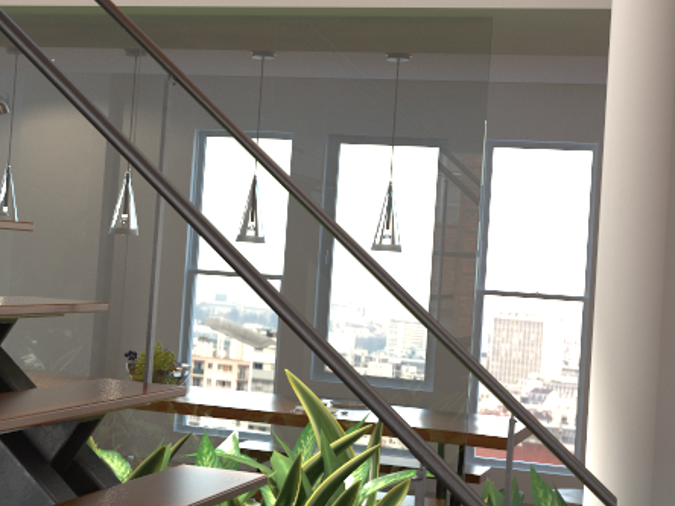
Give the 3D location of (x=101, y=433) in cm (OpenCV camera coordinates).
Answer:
(-80, 61, 455)

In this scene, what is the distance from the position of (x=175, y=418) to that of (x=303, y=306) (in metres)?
0.58

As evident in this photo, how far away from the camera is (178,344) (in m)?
4.48

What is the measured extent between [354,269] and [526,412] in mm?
1670

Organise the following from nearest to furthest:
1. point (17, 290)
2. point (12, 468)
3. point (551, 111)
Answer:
point (12, 468) → point (17, 290) → point (551, 111)

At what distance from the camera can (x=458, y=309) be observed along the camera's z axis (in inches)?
166

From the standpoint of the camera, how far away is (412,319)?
4.25m

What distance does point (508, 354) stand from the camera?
8.87 metres

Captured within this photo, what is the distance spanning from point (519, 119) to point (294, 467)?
582cm

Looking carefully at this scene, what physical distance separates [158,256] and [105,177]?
1.70 meters

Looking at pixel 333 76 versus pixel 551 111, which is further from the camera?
pixel 551 111

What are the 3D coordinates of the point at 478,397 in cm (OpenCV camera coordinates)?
(92, 95, 891)

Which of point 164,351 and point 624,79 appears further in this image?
point 164,351

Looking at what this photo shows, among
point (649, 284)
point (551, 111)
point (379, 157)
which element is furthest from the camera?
point (551, 111)

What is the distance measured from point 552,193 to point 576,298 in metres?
0.70

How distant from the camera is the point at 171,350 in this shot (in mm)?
4489

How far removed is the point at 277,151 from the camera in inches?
173

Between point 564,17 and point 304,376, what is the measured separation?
1.40 m

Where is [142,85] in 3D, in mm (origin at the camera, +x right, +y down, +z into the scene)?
(-663, -567, 4542)

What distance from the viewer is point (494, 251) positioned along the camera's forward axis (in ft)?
29.3

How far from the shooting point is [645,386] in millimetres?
3100

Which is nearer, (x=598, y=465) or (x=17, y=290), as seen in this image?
(x=598, y=465)

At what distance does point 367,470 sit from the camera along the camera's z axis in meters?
3.79
